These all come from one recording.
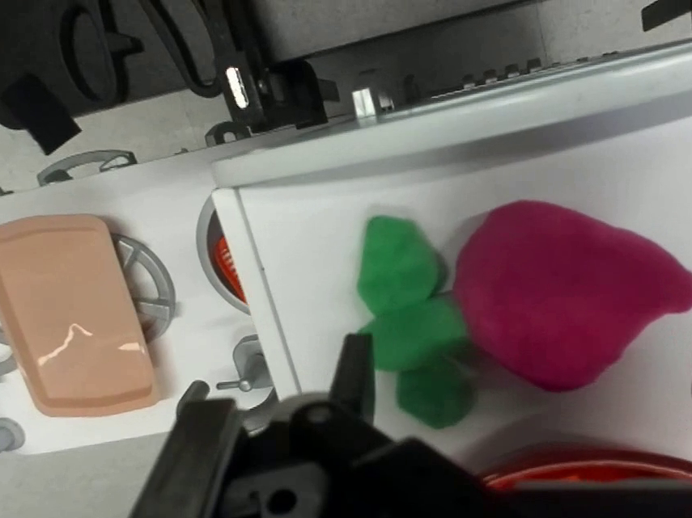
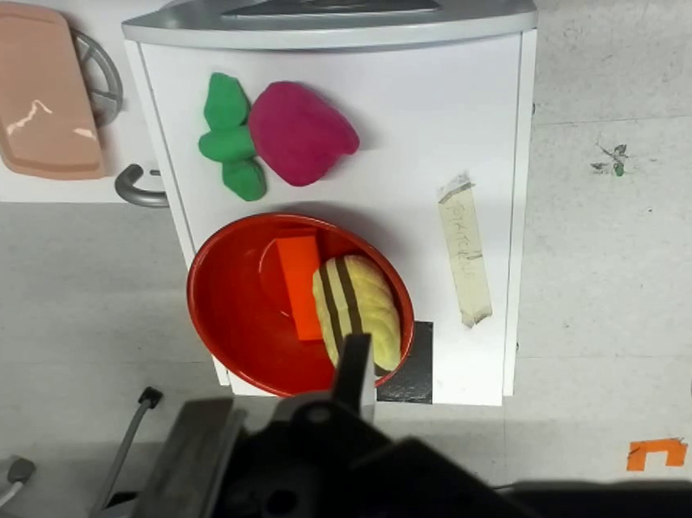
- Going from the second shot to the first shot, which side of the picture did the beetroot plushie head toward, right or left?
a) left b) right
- b
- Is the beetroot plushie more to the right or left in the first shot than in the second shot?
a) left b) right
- b
